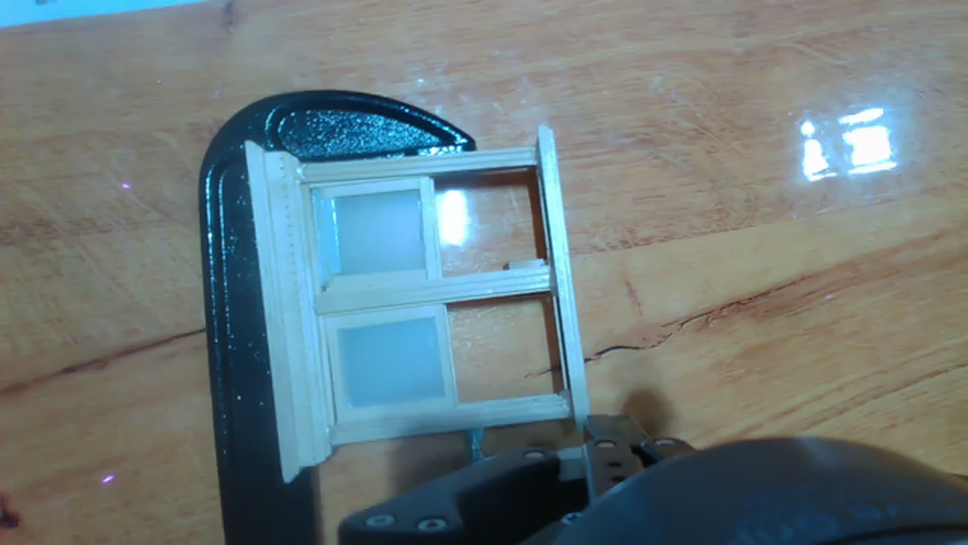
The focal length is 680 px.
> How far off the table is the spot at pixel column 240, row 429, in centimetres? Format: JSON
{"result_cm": 1.5}
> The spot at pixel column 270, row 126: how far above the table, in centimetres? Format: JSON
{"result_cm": 1.6}
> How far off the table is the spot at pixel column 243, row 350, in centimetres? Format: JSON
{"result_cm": 1.6}
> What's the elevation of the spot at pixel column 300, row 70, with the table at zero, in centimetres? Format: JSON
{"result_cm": 0.0}
